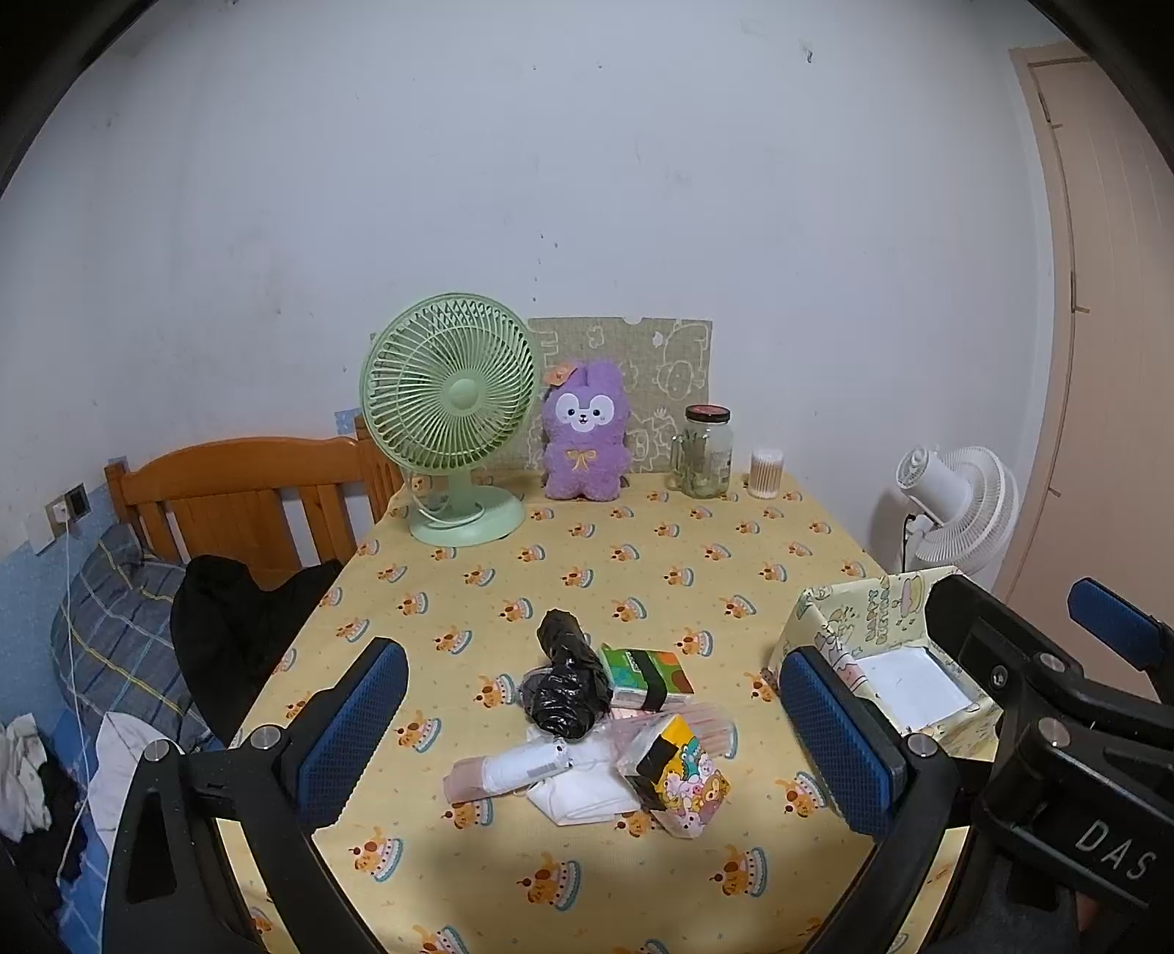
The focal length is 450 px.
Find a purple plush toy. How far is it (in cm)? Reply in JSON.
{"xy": [585, 412], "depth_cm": 68.7}
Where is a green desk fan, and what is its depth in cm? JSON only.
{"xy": [450, 376], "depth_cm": 45.8}
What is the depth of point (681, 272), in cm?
67.4
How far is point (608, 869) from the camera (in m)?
0.22
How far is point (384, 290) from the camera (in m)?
0.65
